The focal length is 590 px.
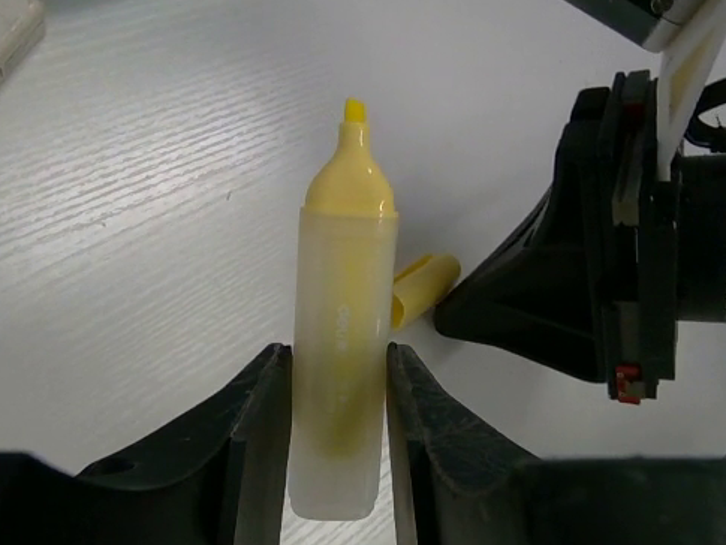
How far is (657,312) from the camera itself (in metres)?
0.182

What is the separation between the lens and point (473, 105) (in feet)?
1.050

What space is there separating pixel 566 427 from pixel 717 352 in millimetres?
146

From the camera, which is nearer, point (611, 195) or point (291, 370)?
point (291, 370)

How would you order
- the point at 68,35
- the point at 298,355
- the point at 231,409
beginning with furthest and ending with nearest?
the point at 68,35
the point at 298,355
the point at 231,409

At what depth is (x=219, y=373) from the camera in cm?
22.4

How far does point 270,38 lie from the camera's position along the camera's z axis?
0.269m

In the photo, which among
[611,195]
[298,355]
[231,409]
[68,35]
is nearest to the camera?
[231,409]

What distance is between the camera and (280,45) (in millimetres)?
271

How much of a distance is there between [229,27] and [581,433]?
26.3 cm

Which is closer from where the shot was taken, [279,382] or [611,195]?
[279,382]

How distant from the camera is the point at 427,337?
10.71 inches

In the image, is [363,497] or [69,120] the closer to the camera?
[363,497]

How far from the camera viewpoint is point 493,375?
11.23 inches

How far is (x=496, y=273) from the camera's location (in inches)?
9.10

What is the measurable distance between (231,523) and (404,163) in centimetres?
23.4

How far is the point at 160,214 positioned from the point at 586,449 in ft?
0.785

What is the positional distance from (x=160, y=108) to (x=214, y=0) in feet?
0.199

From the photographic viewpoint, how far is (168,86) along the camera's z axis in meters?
0.242

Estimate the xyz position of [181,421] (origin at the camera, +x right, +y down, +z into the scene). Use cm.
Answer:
(-2.9, 2.4, 9.4)

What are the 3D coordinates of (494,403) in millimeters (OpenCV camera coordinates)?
(64, 64, 282)

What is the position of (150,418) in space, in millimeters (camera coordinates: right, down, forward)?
(-77, 53, 209)

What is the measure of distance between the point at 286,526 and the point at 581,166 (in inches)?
6.58
